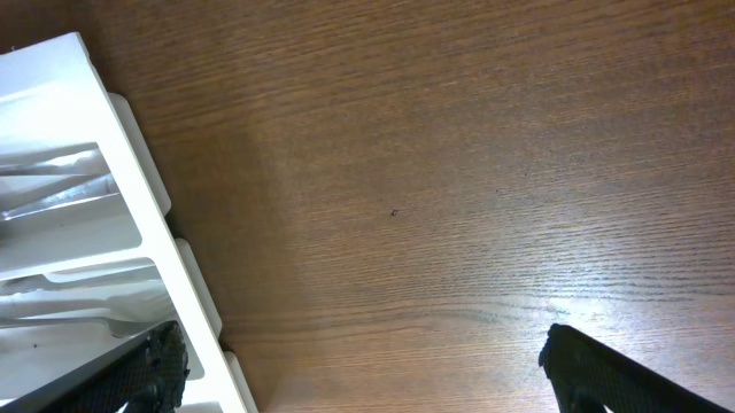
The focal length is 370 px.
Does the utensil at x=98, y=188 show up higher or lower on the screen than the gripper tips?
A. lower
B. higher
B
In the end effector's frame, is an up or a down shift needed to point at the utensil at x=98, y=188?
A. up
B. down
B
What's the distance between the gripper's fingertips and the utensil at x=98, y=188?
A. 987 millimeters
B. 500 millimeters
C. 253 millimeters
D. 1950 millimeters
C
